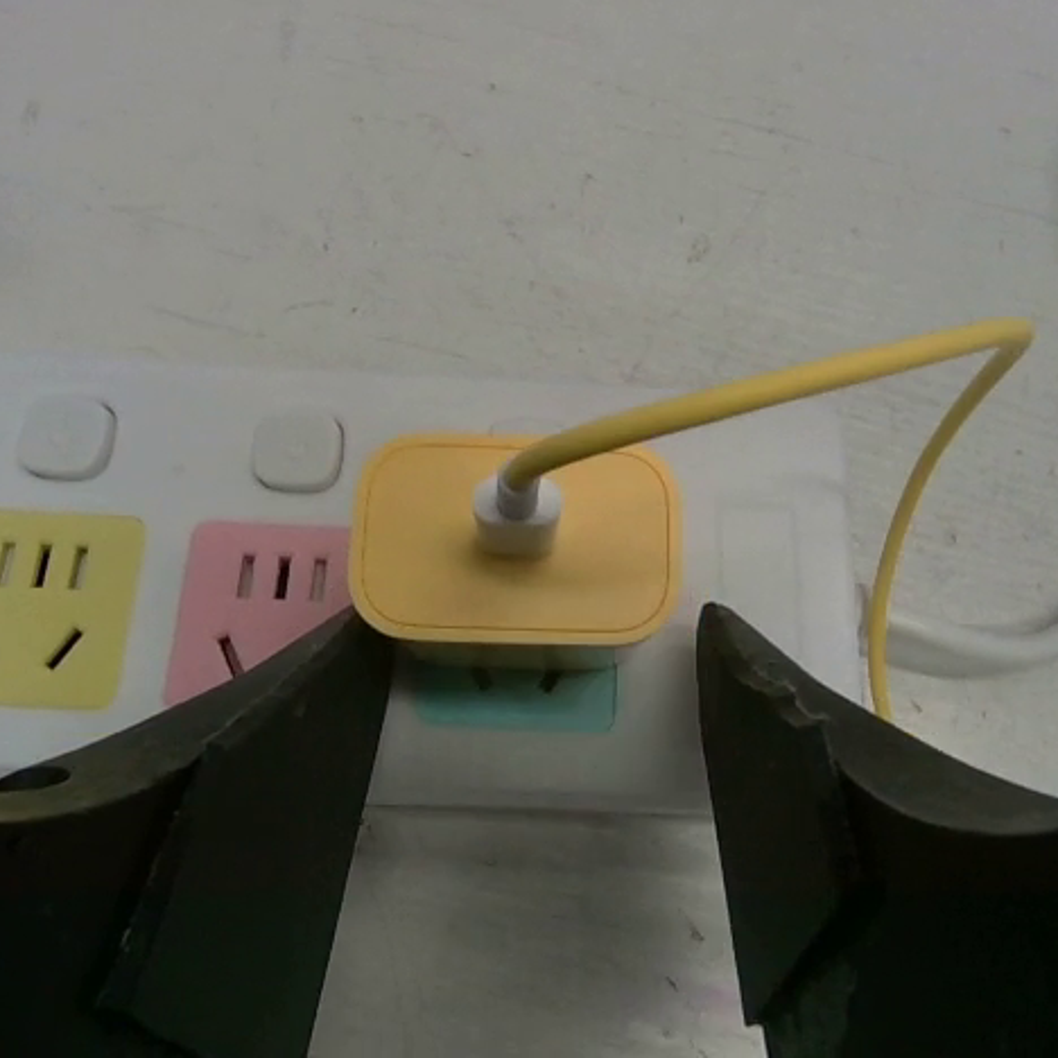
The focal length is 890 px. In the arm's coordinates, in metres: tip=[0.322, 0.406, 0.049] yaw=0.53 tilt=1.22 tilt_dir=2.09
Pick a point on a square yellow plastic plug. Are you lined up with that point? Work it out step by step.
Square yellow plastic plug: pixel (516, 566)
Going straight down, the gripper lands at: (541, 627)
Gap right in the picture ≈ -0.003 m
Gap up in the picture ≈ -0.001 m
Picture right, in the arm's axes = (cos(yaw), sin(yaw)) = (cos(0.53), sin(0.53)) = (0.863, 0.506)
Picture up, in the arm's axes = (-sin(yaw), cos(yaw)) = (-0.506, 0.863)
Move = gap right × picture right + gap up × picture up = -0.003 × (0.863, 0.506) + (-0.001) × (-0.506, 0.863) = (-0.002, -0.002) m
New position = tip + move = (0.322, 0.406) + (-0.002, -0.002) = (0.320, 0.404) m
Distance to move = √((-0.002)² + (-0.002)²) = 0.003 m
Lined up (within 0.02 m)? 0.003 < 0.02, so yes
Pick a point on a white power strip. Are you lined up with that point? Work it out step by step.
White power strip: pixel (175, 414)
Going straight down, the gripper lands at: (541, 627)
Gap right in the picture ≈ -0.069 m
Gap up in the picture ≈ 0.039 m
Picture right, in the arm's axes = (cos(yaw), sin(yaw)) = (cos(0.53), sin(0.53)) = (0.863, 0.506)
Picture up, in the arm's axes = (-sin(yaw), cos(yaw)) = (-0.506, 0.863)
Move = gap right × picture right + gap up × picture up = -0.069 × (0.863, 0.506) + 0.039 × (-0.506, 0.863) = (-0.079, -0.001) m
New position = tip + move = (0.322, 0.406) + (-0.079, -0.001) = (0.243, 0.405) m
Distance to move = √((-0.079)² + (-0.001)²) = 0.079 m
Lined up (within 0.02 m)? 0.079 ≥ 0.02, so no
